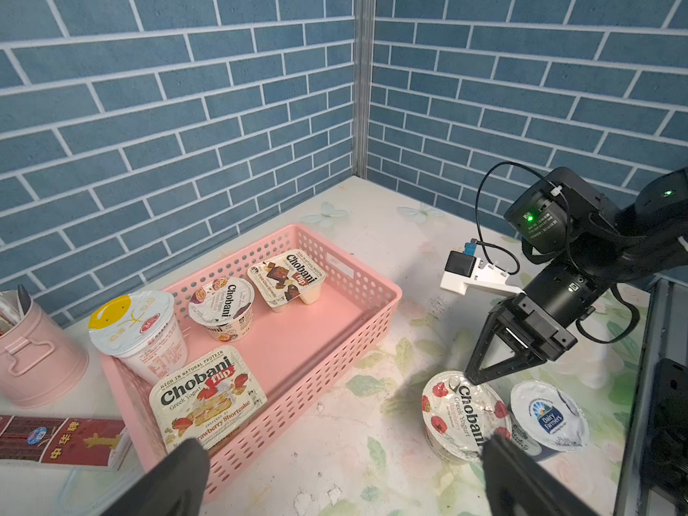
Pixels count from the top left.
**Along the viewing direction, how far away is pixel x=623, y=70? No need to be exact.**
47 centimeters.

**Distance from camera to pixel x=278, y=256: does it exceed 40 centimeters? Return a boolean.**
True

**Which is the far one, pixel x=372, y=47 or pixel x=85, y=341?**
Pixel x=372, y=47.

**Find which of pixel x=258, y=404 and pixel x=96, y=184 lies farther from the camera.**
Pixel x=96, y=184.

